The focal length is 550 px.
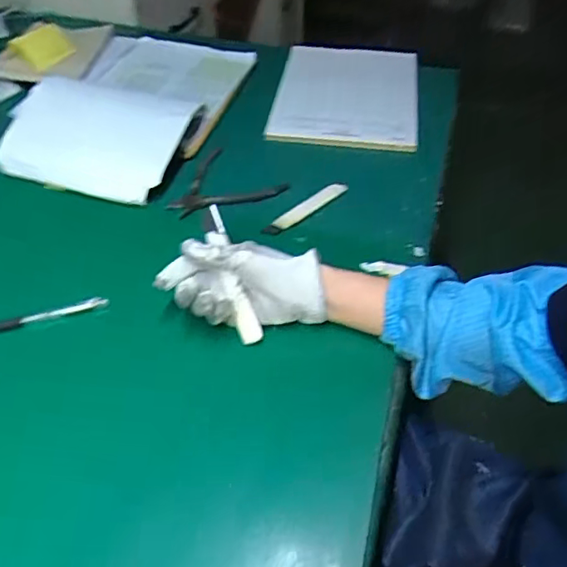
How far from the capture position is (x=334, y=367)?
1.713 ft

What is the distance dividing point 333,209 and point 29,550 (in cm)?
46.9

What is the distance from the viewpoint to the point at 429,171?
28.57 inches

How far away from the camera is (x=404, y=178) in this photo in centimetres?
71.4

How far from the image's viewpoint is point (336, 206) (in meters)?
0.660

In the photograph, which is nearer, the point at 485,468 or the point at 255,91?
the point at 485,468

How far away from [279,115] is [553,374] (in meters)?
0.485

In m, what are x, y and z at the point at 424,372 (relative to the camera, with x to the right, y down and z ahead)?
(0.128, 0.080, 0.497)

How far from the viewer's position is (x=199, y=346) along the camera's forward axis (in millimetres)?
517

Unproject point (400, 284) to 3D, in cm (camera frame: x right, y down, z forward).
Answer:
(10.5, 0.1, 49.4)

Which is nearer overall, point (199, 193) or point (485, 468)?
point (485, 468)

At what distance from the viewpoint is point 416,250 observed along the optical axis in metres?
0.600

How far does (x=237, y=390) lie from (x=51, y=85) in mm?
533

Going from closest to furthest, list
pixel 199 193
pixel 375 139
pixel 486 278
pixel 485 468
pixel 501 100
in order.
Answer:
pixel 486 278 → pixel 485 468 → pixel 199 193 → pixel 375 139 → pixel 501 100

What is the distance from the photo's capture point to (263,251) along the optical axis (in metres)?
0.512

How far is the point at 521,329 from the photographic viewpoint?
451 mm

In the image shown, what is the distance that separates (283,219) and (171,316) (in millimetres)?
192

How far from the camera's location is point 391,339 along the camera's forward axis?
502mm

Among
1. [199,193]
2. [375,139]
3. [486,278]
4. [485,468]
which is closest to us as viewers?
[486,278]

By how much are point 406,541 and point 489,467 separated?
14.4 cm

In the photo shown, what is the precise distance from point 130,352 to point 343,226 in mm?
280

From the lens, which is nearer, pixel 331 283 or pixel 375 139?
pixel 331 283

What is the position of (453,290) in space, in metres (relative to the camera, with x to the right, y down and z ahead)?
(0.153, 0.006, 0.492)
